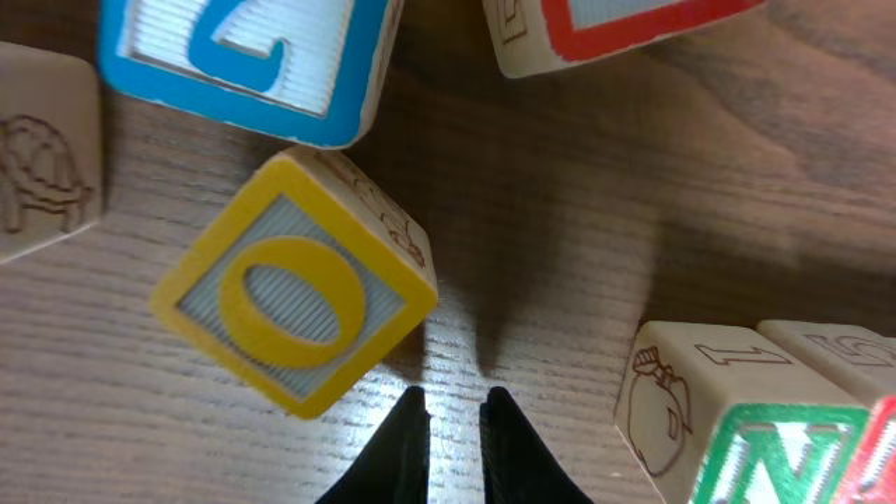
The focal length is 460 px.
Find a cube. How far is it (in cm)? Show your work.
Pixel: (297, 291)
Edge pixels: (223, 211), (382, 357)
Size in the image = sqrt((382 - 223)^2 + (357 - 211)^2) = 216 px
Physical size: about 2.9 cm
Depth = focal length * physical size / size in the image = 460 * 2.9 / 216 = 6.2 cm
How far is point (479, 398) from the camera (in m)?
0.107
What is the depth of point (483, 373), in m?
0.105
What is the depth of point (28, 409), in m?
0.095
